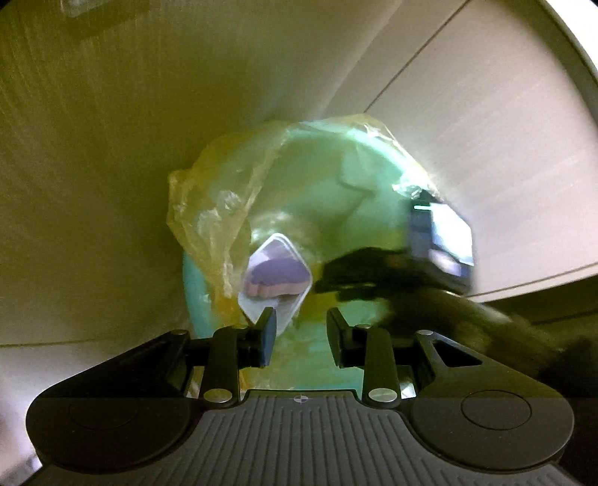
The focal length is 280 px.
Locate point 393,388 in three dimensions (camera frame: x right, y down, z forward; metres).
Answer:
(0.023, 0.036, 0.060)

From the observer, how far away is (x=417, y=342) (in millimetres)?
83

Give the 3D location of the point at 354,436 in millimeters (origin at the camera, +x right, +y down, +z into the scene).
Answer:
(11, 39, 46)

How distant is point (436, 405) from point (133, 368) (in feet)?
0.261

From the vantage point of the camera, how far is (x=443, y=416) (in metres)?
0.046

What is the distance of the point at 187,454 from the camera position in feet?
0.126

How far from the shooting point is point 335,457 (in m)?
0.040

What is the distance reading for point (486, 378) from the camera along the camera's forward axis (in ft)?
0.184

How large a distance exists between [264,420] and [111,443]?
0.112 ft

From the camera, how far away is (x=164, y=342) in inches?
3.19

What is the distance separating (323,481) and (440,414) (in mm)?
30

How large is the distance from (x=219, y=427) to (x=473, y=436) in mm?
53

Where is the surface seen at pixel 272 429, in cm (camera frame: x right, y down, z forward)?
(-0.6, 3.8, 4.8)

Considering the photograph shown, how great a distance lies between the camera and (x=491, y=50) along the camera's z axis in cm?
14.9

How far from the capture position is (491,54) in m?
0.152

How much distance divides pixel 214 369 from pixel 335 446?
0.135 feet

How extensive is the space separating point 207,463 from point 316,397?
3.0cm

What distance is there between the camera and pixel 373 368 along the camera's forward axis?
71 mm

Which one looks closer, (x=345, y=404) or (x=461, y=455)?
(x=461, y=455)
